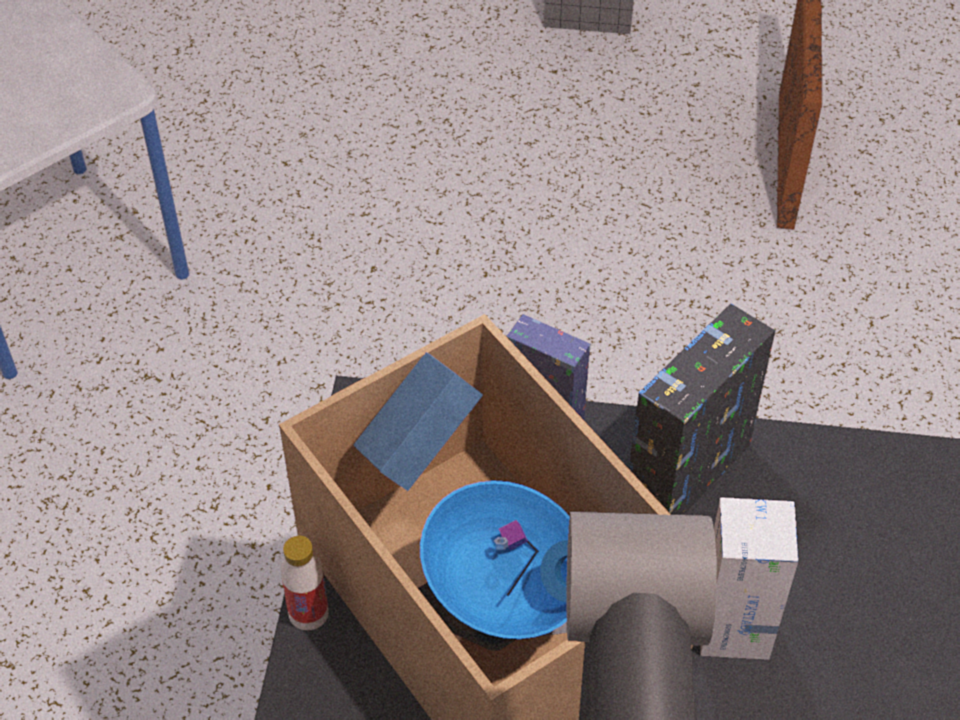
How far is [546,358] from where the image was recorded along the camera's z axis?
5.714 ft

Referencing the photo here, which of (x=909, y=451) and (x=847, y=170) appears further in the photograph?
(x=847, y=170)

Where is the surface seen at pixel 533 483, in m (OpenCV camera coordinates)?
(0.061, 0.141, 1.810)

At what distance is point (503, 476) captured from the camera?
6.076 feet

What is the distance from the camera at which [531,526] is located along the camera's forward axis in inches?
65.85

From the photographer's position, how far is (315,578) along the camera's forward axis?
1.66 m

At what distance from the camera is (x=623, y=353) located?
9.690 feet

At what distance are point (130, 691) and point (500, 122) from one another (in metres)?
1.45

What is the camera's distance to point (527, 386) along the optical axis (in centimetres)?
169.2

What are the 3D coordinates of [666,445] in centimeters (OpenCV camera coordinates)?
(19.9, 9.1, 168.9)

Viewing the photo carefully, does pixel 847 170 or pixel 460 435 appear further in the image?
pixel 847 170

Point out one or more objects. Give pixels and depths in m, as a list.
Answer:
- box (751, 575): 1.574 m
- cube (513, 534): 1.643 m

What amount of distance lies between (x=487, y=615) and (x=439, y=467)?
0.28m

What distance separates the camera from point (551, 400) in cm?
165.5

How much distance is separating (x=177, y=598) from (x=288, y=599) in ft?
3.26

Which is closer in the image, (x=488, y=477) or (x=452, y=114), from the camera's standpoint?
(x=488, y=477)

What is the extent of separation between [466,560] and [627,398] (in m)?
1.28

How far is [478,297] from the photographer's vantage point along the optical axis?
3.04m
